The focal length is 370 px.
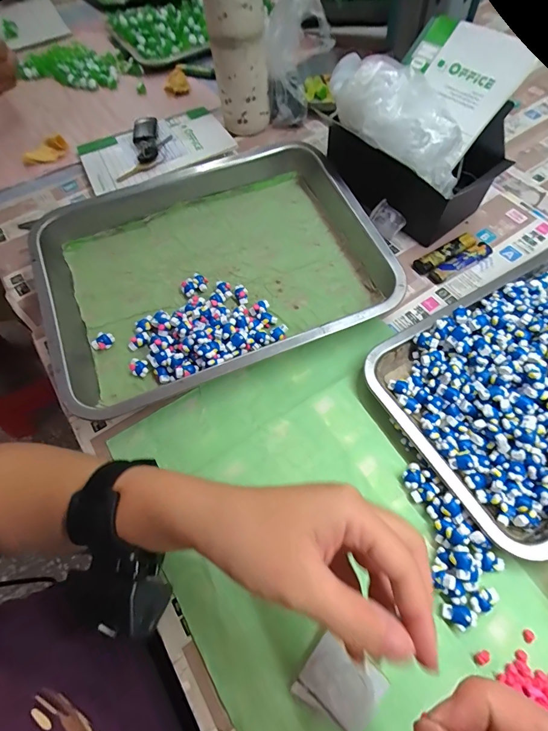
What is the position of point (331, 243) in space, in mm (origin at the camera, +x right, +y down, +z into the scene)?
(69, -146, 445)

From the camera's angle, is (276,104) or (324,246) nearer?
(324,246)

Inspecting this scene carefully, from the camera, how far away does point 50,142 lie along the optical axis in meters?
0.556

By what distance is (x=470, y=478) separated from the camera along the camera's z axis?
0.306 m

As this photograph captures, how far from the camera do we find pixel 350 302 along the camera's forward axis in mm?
410

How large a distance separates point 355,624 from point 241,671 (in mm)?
152

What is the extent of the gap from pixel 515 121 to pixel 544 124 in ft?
0.134

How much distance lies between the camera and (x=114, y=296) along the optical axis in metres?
0.426

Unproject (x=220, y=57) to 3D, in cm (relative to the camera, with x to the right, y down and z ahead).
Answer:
(-6.3, -36.0, 43.3)

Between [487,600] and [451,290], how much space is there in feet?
0.972

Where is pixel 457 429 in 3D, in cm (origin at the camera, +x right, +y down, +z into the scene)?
(16.1, 5.6, 32.3)

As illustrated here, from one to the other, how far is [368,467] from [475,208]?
35.4 cm

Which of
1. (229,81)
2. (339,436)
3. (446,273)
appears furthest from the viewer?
(229,81)

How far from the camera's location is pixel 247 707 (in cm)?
25.2

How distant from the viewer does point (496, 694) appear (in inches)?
5.79

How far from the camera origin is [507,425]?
0.312m

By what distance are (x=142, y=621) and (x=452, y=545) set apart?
0.729ft

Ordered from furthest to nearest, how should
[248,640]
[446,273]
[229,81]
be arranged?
[229,81] → [446,273] → [248,640]

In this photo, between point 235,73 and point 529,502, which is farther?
point 235,73

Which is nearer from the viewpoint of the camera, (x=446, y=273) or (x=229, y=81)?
(x=446, y=273)

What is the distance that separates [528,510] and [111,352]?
0.412 metres

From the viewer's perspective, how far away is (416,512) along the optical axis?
1.005ft

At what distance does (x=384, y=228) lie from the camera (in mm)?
439
